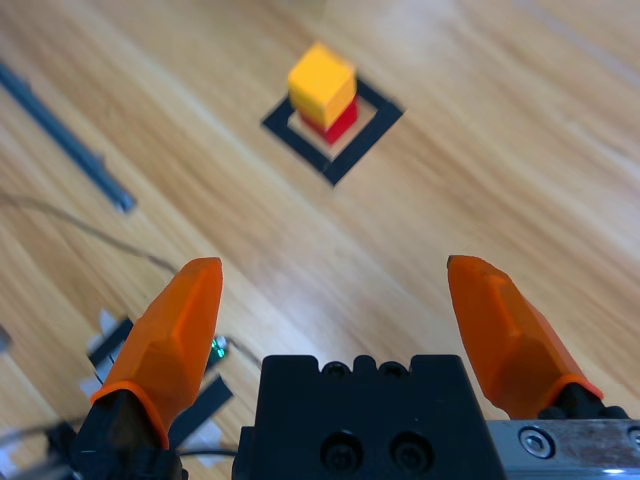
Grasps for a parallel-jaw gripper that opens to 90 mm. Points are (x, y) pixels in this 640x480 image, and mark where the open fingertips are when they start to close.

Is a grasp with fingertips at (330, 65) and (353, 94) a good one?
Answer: No

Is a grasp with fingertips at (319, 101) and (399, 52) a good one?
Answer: No

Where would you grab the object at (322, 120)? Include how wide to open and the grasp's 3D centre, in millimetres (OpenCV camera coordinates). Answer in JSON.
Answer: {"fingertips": [[280, 86], [368, 108]], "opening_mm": 80, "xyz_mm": [3, -130, 337]}

